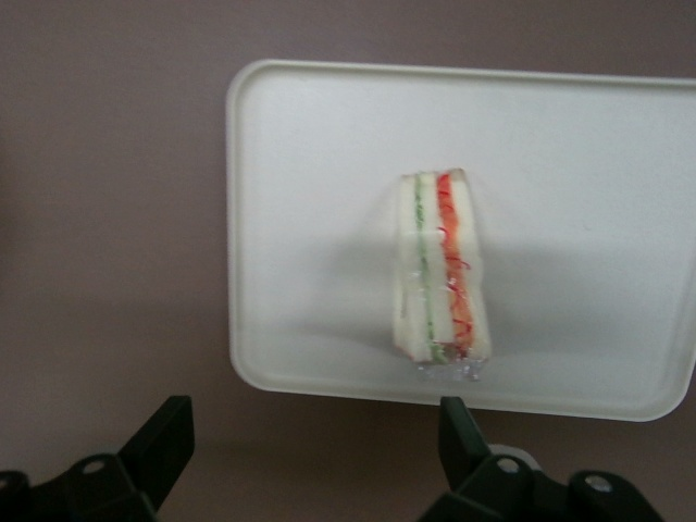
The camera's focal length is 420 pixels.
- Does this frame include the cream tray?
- Yes.
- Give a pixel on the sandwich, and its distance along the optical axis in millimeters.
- (442, 272), 311 millimeters
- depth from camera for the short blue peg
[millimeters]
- Not visible.
